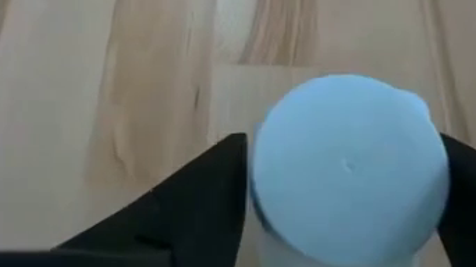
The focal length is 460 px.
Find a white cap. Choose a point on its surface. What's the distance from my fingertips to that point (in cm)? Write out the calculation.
Where the fingertips would meet: at (346, 158), depth ≈ 10.9 cm
White cap: at (348, 160), depth ≈ 8.7 cm
Ahead = object depth − fingertip depth = 8.7 − 10.9 = -2.2 cm
Right of the fingertips ≈ -0.2 cm
Down from the fingertips ≈ -0.3 cm
Distance = √(ahead² + right² + down²) = √((-2.2)² + (-0.2)² + (-0.3)²) = 2.2 cm
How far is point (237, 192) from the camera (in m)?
0.091
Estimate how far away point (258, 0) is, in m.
0.205
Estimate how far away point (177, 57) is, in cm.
18.9
